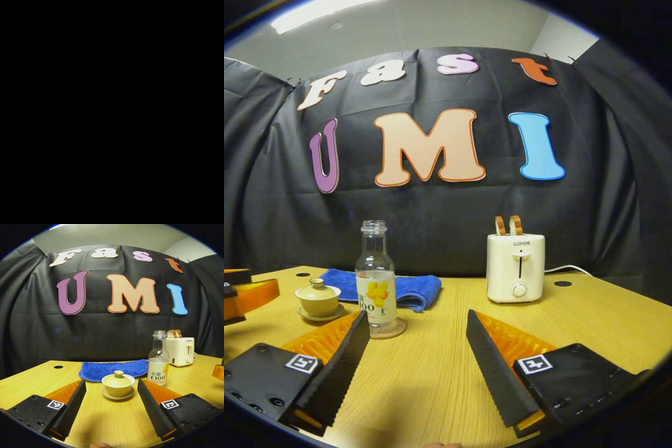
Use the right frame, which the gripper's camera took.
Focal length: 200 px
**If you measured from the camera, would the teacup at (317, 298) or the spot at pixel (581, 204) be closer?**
The teacup at (317, 298).

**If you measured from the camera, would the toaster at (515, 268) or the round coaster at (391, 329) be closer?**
The round coaster.

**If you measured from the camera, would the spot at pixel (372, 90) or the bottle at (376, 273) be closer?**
The bottle at (376, 273).

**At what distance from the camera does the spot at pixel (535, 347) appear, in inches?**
3.3 in.

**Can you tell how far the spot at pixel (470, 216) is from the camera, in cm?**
63.8 cm.

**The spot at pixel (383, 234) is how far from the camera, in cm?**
28.6 cm.

